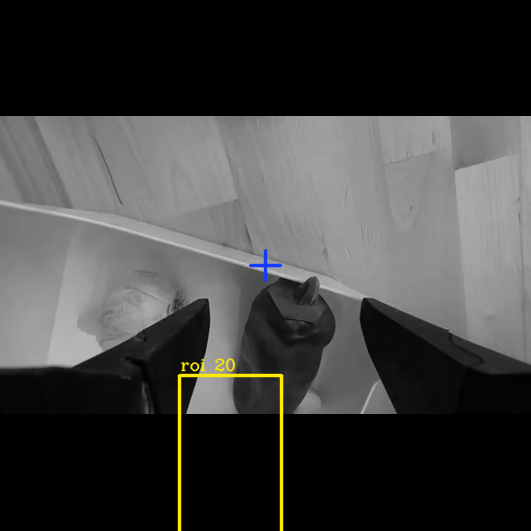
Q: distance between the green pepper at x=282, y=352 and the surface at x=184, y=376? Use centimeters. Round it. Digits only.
6

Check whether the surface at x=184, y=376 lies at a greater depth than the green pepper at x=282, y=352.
nope

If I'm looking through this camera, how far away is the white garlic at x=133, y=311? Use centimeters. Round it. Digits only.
12

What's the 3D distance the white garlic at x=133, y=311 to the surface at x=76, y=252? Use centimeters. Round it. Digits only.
7

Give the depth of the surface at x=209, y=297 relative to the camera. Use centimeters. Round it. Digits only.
18

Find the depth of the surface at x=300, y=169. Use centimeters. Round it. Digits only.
16

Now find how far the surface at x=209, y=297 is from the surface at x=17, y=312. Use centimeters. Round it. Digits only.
12

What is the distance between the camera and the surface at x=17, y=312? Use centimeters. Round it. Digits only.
17

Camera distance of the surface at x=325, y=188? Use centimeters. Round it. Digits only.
17

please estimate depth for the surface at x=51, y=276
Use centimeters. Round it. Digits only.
16

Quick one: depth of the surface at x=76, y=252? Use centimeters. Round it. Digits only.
16

